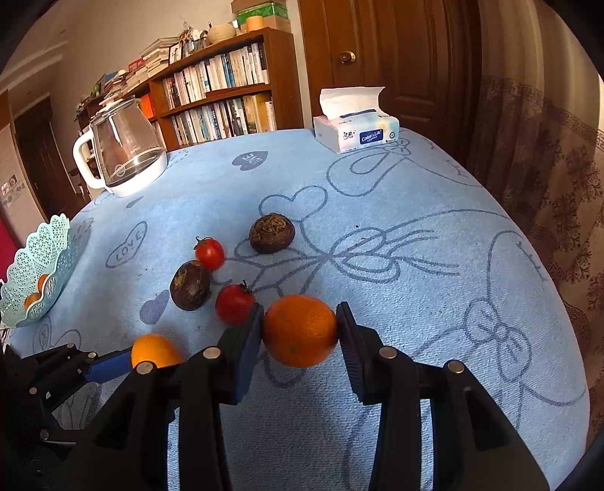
In this photo, of the kettle at (124, 150) and the blue cloth at (415, 264), the more distant one is the kettle.
In this photo, of point (415, 370) and the tissue pack at (356, 130), the more distant one is the tissue pack at (356, 130).
In this photo, of point (436, 334) and point (132, 256), the more distant one is point (132, 256).
